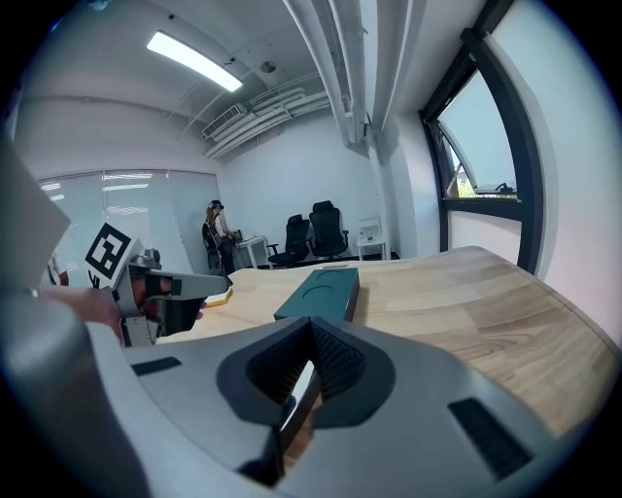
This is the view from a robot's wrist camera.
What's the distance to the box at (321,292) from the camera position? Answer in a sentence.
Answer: Its depth is about 35.2 cm.
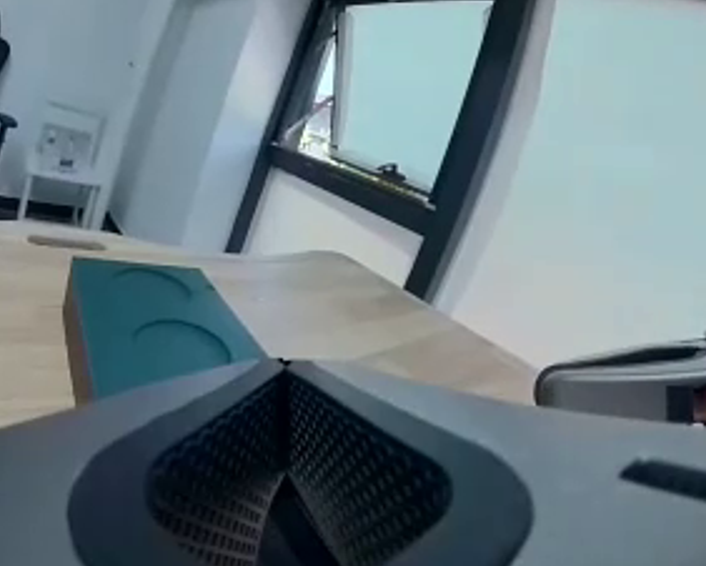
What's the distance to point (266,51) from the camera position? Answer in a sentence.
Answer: Its depth is about 135.3 cm.
